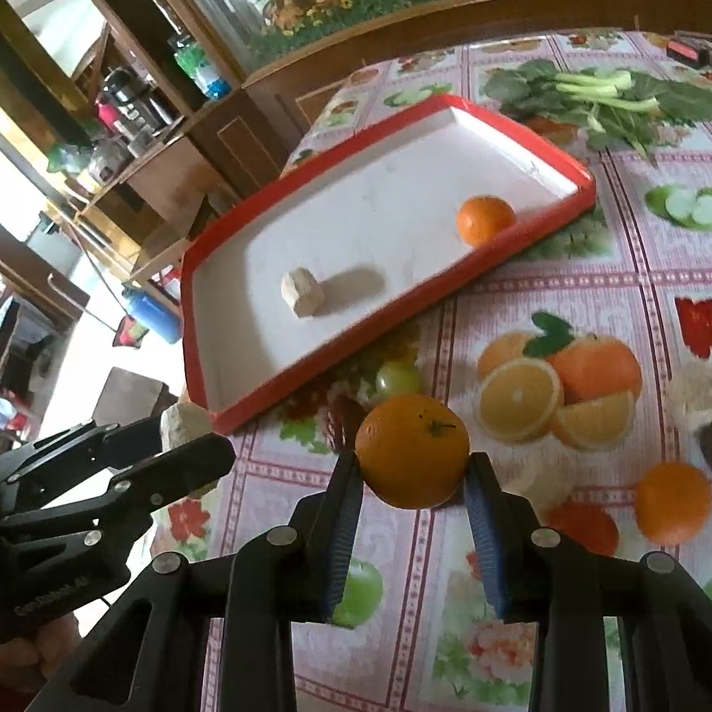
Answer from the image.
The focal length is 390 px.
**Question:** Trimming one side off the image so that the tomato at (589, 525) is cut out, which side goes, the right or left?
**Answer:** Right.

**Question:** With pixel x increasing to the right, is the tomato at (589, 525)'s x-coordinate minus the image centre's x negative or positive?
**Answer:** Positive.

**Question:** If you read the image row by row starting at the bottom edge, which of the green fruit at (364, 584) or the orange at (410, 445) comes up first?
**Answer:** The green fruit.

